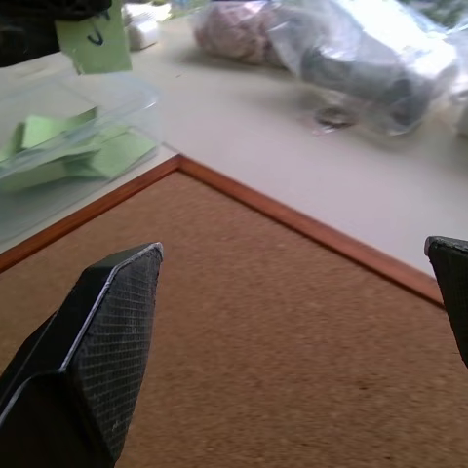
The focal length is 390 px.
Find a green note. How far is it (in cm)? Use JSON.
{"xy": [95, 43], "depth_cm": 25.4}
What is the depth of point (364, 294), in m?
0.245
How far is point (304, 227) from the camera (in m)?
0.294
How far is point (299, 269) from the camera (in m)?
0.265
